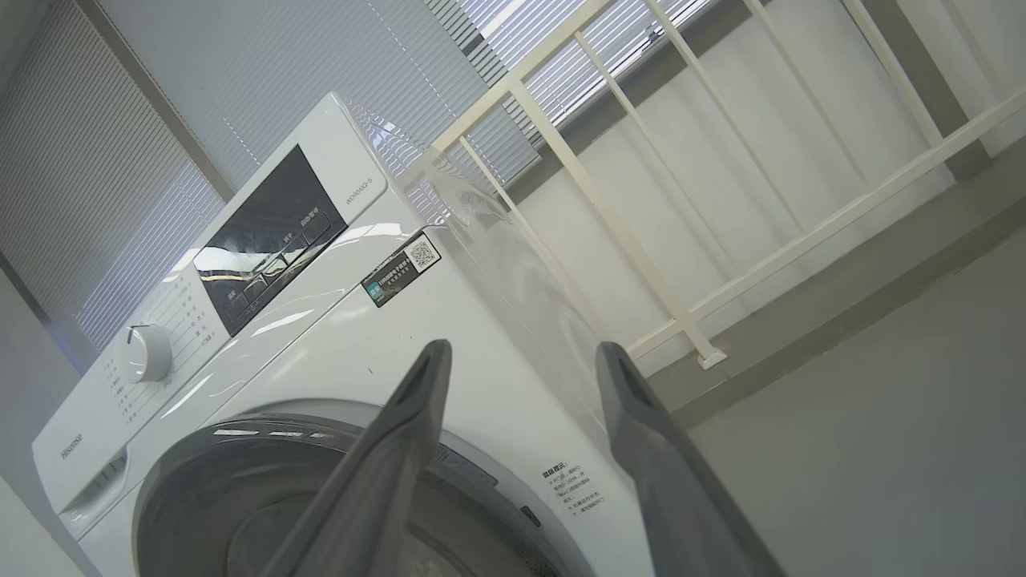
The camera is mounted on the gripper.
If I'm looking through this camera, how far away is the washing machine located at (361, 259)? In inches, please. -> 11.2 in
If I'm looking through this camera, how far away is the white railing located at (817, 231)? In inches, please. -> 39.4 in
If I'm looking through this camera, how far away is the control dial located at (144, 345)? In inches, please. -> 13.0 in
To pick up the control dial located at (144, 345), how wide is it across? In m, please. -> 0.043 m
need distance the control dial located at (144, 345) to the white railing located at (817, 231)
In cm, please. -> 130.8 cm
